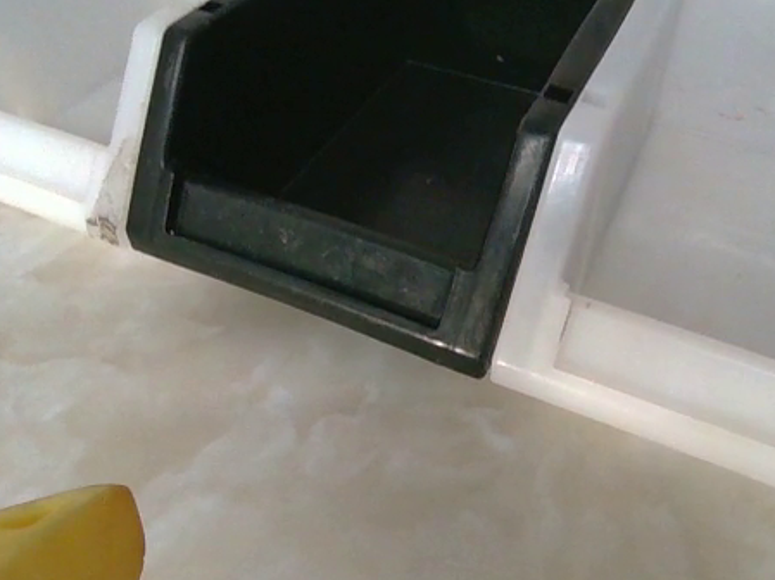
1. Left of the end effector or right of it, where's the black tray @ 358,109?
left
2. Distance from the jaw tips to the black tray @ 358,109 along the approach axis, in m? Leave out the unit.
0.236
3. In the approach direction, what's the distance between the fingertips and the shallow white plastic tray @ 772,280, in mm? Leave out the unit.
147
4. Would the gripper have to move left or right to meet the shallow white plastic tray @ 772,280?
right
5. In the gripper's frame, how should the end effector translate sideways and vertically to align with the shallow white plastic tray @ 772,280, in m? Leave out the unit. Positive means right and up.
0.107, -0.039
